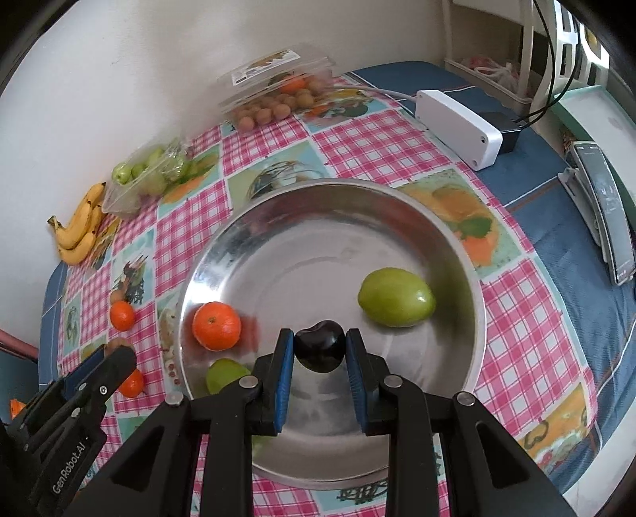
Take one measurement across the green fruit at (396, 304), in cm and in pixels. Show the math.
Real span ≈ 3.9 cm
Opposite edges: (396, 268), (396, 328)
Apparent span = 328 - 268 = 60 px
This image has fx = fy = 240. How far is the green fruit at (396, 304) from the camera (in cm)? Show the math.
Distance = focal length × real span / apparent span = 240 × 3.9 / 60 = 15.6 cm
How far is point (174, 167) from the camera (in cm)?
29.1
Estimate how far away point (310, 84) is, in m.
0.27
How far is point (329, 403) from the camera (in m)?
0.16
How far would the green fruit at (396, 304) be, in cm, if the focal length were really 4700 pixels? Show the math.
Distance = focal length × real span / apparent span = 4700 × 3.9 / 60 = 305.5 cm
